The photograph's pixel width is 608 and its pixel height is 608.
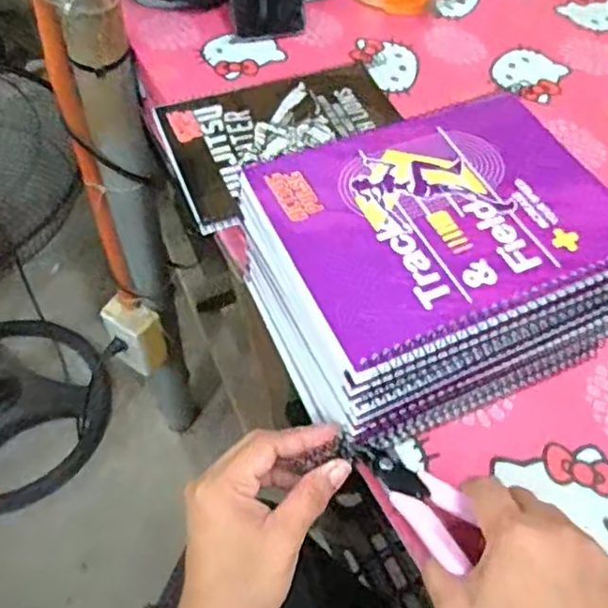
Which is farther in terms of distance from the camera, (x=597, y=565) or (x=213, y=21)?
(x=213, y=21)

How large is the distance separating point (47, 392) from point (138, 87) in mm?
800

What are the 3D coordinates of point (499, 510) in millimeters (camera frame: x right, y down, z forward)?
(94, 99, 314)

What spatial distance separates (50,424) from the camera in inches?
49.09

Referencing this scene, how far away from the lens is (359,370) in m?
0.307

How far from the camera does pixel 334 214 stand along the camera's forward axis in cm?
36.2

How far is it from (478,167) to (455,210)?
0.135 ft

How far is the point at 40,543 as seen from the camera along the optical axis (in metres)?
1.191

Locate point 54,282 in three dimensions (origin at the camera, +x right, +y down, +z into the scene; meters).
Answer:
(-0.583, -0.051, 1.479)

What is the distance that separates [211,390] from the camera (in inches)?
50.38

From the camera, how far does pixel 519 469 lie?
39.9cm

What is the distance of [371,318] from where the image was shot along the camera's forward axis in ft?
1.058

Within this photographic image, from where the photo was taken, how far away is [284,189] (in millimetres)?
370

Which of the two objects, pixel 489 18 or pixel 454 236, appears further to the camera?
pixel 489 18

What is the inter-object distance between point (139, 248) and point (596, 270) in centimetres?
61.9

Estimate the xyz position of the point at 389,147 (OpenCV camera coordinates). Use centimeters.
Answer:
(5.4, -9.9, 39.4)

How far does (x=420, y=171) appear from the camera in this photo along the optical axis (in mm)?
383

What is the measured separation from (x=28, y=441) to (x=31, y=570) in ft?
0.749

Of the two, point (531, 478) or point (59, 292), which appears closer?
point (531, 478)

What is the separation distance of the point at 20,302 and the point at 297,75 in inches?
42.11

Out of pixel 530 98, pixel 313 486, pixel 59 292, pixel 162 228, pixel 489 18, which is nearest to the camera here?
pixel 313 486

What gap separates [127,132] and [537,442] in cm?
51.3

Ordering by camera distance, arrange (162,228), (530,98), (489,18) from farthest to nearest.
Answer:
(162,228) > (489,18) > (530,98)
